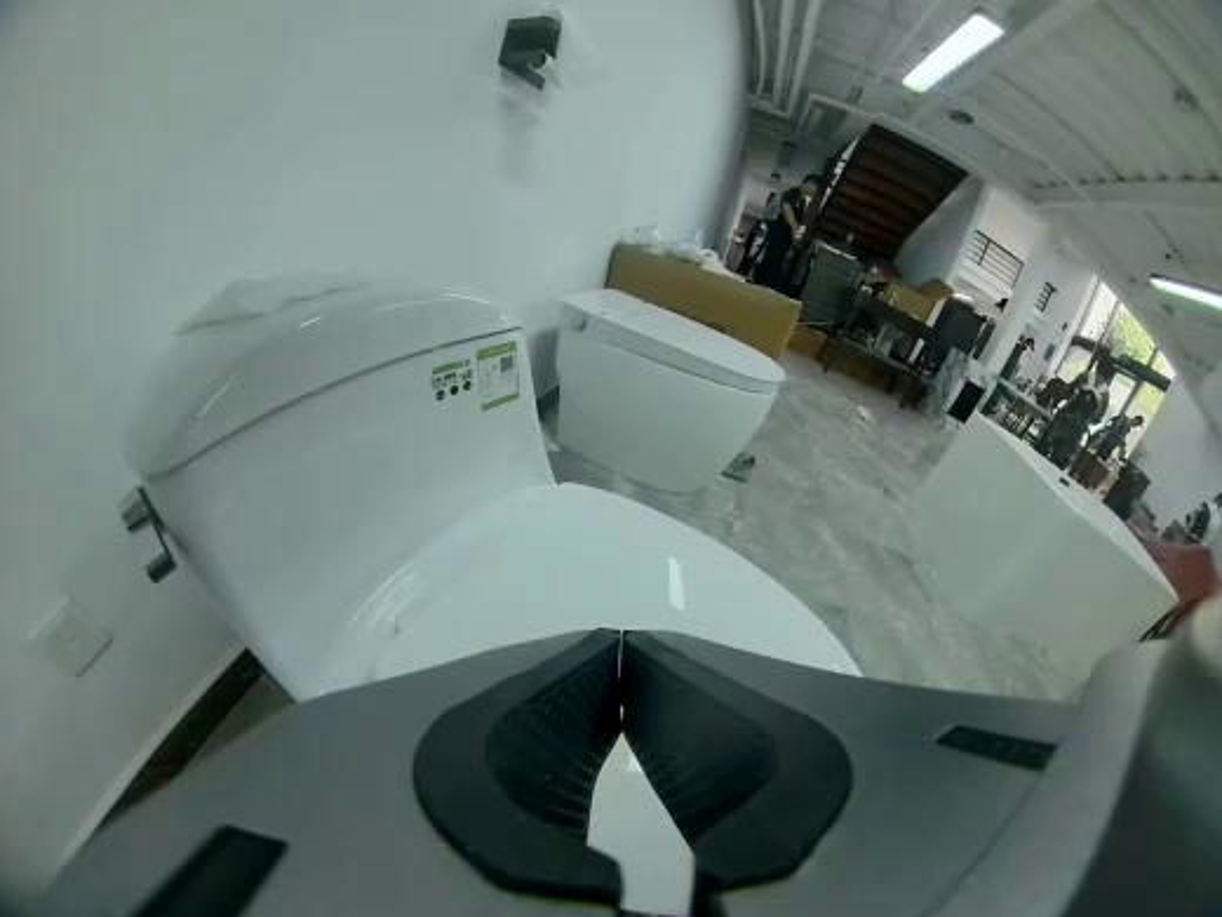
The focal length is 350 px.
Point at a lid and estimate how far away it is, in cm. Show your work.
Pixel: (607, 316)
Opposite edges: (565, 299), (781, 379)
Apparent size = √((781 − 565)² + (379 − 299)²) = 230 px
Real size ≈ 66.2 cm
Depth = focal length × real size ÷ apparent size = 350 × 66.2 ÷ 230 = 100.7 cm
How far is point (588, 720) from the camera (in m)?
0.09
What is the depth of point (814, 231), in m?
3.90
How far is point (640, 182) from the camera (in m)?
1.34
